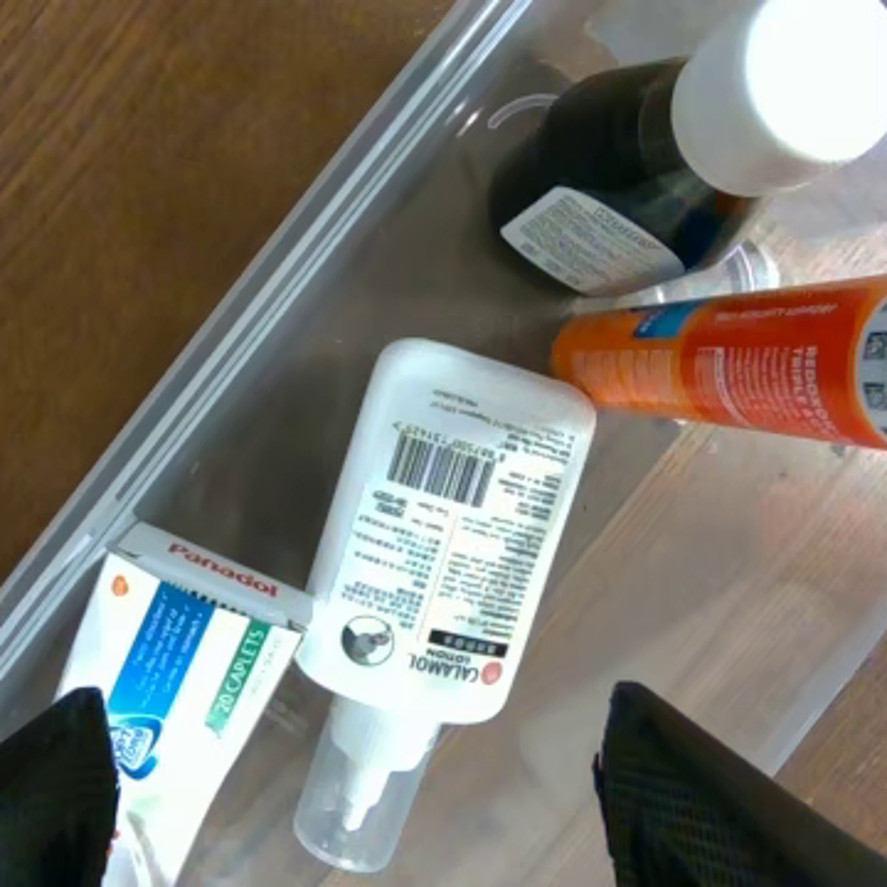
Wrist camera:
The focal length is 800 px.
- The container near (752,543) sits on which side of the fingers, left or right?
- Hmm, right.
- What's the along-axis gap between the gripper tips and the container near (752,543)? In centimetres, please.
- 14.3 cm forward.
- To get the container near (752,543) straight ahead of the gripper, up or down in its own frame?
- It's down.
